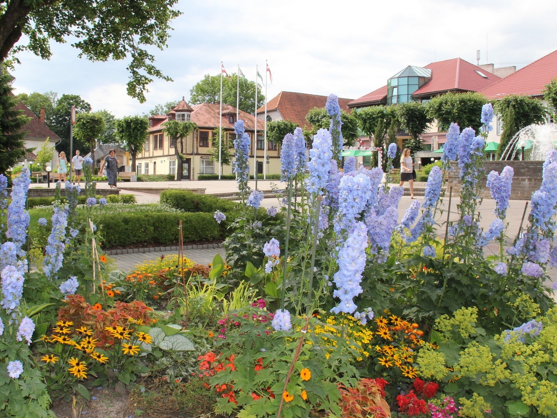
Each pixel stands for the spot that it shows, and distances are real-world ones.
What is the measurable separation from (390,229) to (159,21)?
39.5 feet

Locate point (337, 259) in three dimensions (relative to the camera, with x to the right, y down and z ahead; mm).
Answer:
(333, 284, 2884)

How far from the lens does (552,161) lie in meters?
3.79

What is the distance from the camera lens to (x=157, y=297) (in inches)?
184

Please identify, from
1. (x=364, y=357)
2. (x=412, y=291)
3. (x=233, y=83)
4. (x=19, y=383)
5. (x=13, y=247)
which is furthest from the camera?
(x=233, y=83)

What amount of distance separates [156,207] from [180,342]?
939cm

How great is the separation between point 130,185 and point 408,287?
25883mm

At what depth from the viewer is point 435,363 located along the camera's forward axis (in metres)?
2.85

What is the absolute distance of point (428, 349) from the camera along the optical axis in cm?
299

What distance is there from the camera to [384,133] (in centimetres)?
4486

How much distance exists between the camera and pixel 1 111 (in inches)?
729

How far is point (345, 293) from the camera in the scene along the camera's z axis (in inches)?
108

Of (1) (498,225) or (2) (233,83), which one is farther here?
(2) (233,83)

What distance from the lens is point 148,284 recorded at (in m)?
4.65

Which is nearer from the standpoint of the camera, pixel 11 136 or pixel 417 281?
pixel 417 281

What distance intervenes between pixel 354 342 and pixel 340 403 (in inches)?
16.3

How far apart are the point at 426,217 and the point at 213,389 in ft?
7.18

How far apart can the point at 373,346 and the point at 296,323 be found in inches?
32.9

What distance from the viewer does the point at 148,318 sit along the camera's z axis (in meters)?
3.34

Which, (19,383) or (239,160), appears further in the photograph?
(239,160)

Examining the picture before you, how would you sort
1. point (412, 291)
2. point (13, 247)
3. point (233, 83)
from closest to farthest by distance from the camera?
1. point (13, 247)
2. point (412, 291)
3. point (233, 83)

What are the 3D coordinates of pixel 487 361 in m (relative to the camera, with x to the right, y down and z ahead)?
(1.08, 0.79, 2.70)

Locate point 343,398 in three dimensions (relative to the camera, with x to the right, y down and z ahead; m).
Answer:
(0.35, 1.02, 2.72)
